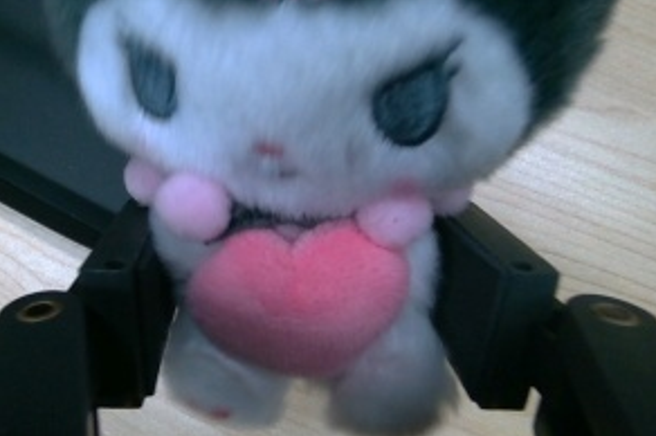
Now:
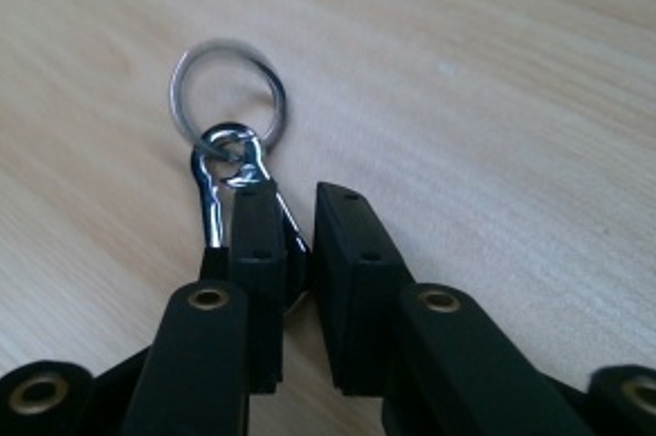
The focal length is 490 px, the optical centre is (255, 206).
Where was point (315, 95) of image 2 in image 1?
out of view
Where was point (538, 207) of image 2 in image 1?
out of view
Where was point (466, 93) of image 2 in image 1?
out of view
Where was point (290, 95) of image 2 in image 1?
out of view
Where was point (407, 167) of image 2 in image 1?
out of view
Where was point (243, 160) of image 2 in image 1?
out of view
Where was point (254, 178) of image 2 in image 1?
out of view
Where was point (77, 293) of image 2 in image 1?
out of view
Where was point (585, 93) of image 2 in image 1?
out of view
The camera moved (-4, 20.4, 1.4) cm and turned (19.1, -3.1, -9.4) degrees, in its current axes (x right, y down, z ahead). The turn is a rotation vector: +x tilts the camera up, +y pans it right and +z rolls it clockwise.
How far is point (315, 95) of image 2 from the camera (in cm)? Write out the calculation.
Match in image 1: out of view, so can't triangulate
Depth ≈ 12.8 cm
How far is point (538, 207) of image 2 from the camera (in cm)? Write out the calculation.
Match in image 1: out of view, so can't triangulate
Depth ≈ 11.1 cm
